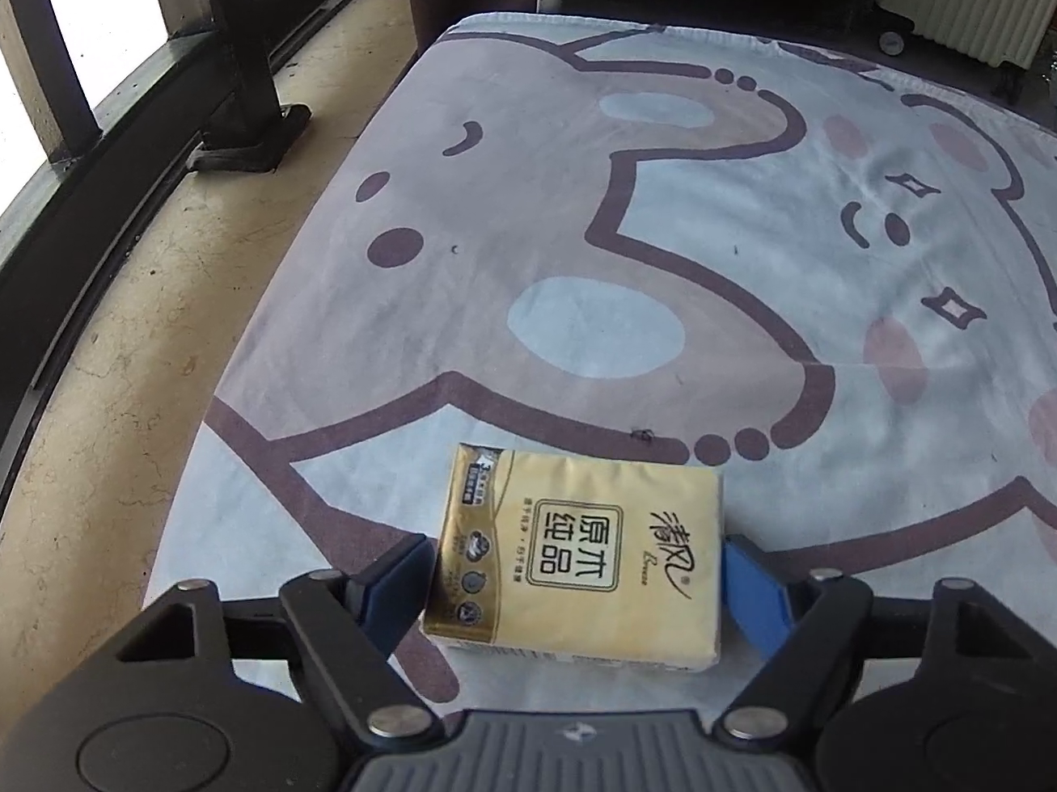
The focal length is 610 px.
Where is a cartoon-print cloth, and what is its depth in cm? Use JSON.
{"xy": [936, 346], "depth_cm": 22.6}
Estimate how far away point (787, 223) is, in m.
0.26
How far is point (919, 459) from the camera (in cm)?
19.6
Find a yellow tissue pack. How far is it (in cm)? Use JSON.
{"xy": [563, 558], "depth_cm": 13.8}
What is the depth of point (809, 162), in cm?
29.2
